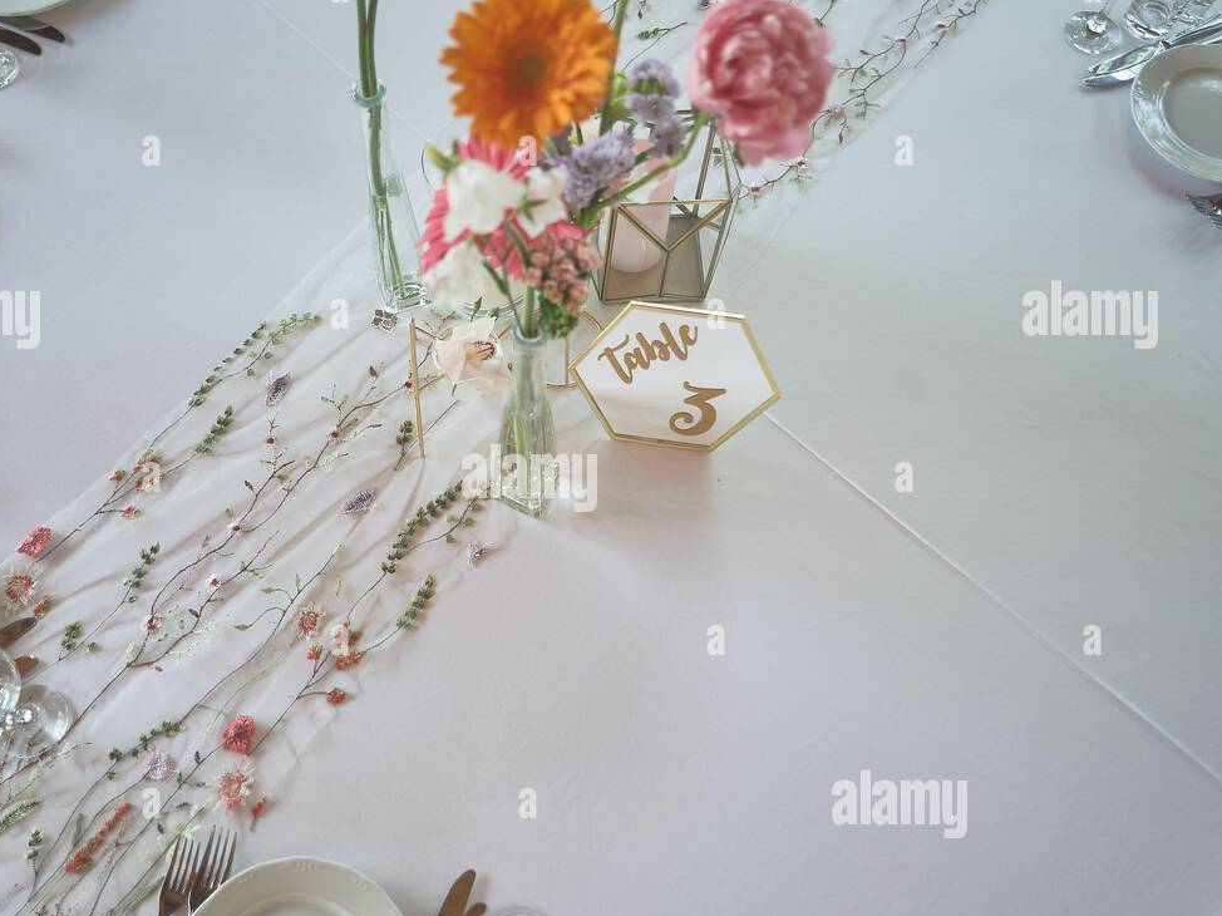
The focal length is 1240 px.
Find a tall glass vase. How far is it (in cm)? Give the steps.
Position in the image: (389, 210)
Edges: (377, 87), (404, 309)
Apparent size = sqrt((404 - 377)^2 + (309 - 87)^2) = 224 px
Physical size: about 23.1 cm
Distance = focal length * physical size / apparent size = 1240 * 23.1 / 224 = 127.9 cm
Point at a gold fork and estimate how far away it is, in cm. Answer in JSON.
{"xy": [203, 886], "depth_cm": 113.0}
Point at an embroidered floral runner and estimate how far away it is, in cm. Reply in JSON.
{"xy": [185, 646], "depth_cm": 123.6}
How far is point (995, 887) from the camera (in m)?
1.136
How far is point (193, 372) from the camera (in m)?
1.360
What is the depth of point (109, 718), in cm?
120.7
